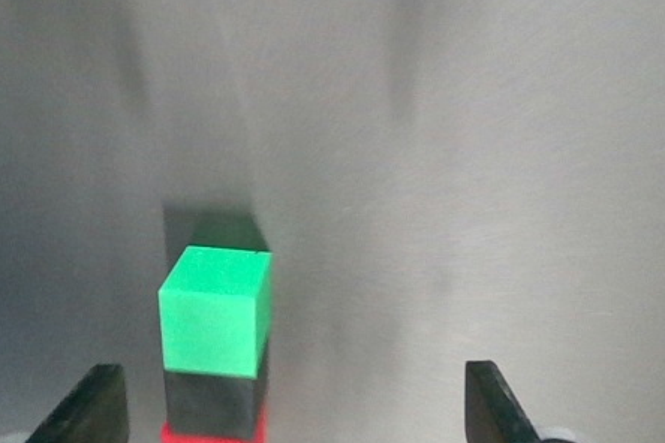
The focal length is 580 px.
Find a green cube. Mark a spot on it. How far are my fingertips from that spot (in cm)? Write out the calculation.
Where the fingertips would meet: pixel (297, 400), depth ~ 16.4 cm
Green cube: pixel (214, 295), depth ~ 19.0 cm
Forward = object depth - fingertip depth = 19.0 - 16.4 = 2.6 cm
Right of the fingertips ~ -2.9 cm
Down from the fingertips ~ -2.5 cm
Straight-line distance = sqrt(forward**2 + right**2 + down**2) = sqrt(2.6**2 + (-2.9)**2 + (-2.5)**2) = 4.6 cm
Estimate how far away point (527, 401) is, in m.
0.251
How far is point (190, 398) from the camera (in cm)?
20.6
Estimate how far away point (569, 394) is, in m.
0.248
